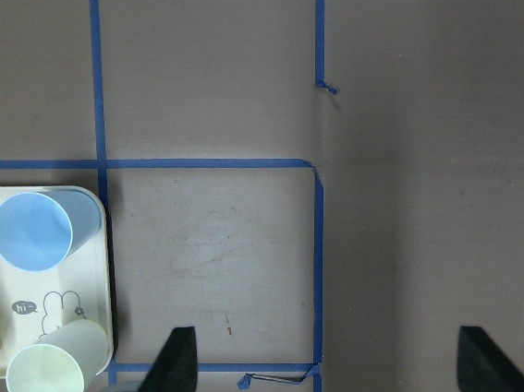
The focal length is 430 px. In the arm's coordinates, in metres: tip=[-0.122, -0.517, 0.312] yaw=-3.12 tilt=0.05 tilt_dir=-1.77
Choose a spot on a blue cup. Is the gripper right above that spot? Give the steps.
Blue cup: at (37, 231)
Where the gripper would land: (308, 215)
Error right in the picture ~ -0.284 m
Error up in the picture ~ -0.007 m
Picture right, in the arm's axes = (cos(yaw), sin(yaw)) = (cos(-3.12), sin(-3.12)) = (-1.000, -0.022)
Picture up, in the arm's axes = (-sin(yaw), cos(yaw)) = (0.022, -1.000)
Move = error right * picture right + error up * picture up = -0.284 * (-1.000, -0.022) + (-0.007) * (0.022, -1.000) = (0.284, 0.013) m
Target = tip + move = (-0.122, -0.517) + (0.284, 0.013) = (0.162, -0.504) m
Length of the move = sqrt(0.284**2 + 0.013**2) = 0.284 m
Lined up (within 0.02 m)? 0.284 >= 0.02, so no
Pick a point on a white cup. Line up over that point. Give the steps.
White cup: at (52, 374)
Where the gripper would land: (308, 215)
Error right in the picture ~ -0.282 m
Error up in the picture ~ -0.164 m
Picture right, in the arm's axes = (cos(yaw), sin(yaw)) = (cos(-3.12), sin(-3.12)) = (-1.000, -0.022)
Picture up, in the arm's axes = (-sin(yaw), cos(yaw)) = (0.022, -1.000)
Move = error right * picture right + error up * picture up = -0.282 * (-1.000, -0.022) + (-0.164) * (0.022, -1.000) = (0.278, 0.170) m
Target = tip + move = (-0.122, -0.517) + (0.278, 0.170) = (0.156, -0.347) m
Length of the move = sqrt(0.278**2 + 0.170**2) = 0.326 m
Lined up to begin with (within 0.02 m)? 0.326 >= 0.02, so no
